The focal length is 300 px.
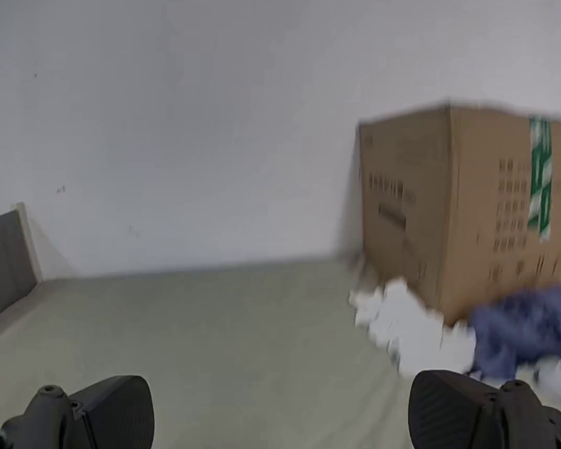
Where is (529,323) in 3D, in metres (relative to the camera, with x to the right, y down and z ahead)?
(0.516, 0.199, 0.453)

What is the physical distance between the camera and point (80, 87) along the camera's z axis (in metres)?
0.978

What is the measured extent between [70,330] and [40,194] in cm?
74.2

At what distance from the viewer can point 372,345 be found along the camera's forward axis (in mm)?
598

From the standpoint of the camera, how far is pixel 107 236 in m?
1.132

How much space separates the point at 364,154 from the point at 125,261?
3.441 ft

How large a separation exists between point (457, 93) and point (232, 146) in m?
0.944

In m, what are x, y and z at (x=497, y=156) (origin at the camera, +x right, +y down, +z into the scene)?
(0.434, -0.142, 0.489)

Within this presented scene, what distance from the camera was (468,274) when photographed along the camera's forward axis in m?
0.553

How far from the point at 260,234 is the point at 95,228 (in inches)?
28.08

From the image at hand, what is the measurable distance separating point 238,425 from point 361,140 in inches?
38.26

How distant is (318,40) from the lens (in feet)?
3.203

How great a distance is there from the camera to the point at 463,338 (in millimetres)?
491

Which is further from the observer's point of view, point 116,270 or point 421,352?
point 116,270

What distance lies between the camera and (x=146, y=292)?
3.143ft

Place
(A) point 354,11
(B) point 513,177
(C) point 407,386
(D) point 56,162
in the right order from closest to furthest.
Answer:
(C) point 407,386 < (B) point 513,177 < (A) point 354,11 < (D) point 56,162

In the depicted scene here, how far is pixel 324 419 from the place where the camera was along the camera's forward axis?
41.8 cm

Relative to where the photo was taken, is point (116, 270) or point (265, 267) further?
point (116, 270)

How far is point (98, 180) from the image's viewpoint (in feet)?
3.535

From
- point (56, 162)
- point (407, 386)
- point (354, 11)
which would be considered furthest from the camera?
point (56, 162)

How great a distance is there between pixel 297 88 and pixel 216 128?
33.1 cm

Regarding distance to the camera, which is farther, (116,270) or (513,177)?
(116,270)

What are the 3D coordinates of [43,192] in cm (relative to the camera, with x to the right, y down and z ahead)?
(-106.4, -15.6, 107.2)
